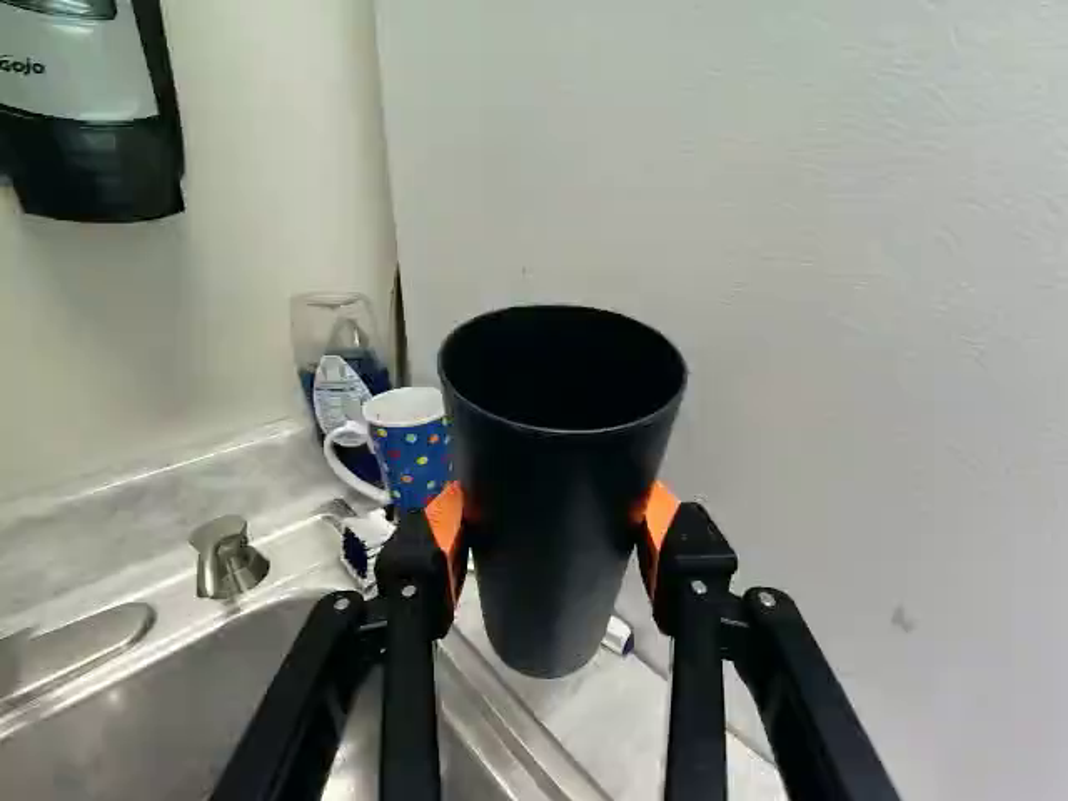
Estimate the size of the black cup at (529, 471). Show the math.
True span ≈ 14.2 cm
Edges: (484, 616), (582, 307)
Apparent span = √((582 - 484)² + (616 - 307)²) = 324 px
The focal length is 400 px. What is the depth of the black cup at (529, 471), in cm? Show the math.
Distance from the camera = focal length × true span / apparent span = 400 × 14.2 / 324 = 17.5 cm
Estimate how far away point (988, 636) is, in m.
0.174
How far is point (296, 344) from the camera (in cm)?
41.2
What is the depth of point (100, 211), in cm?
24.4
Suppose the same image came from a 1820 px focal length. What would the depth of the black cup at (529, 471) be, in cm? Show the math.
Distance from the camera = focal length × true span / apparent span = 1820 × 14.2 / 324 = 79.8 cm
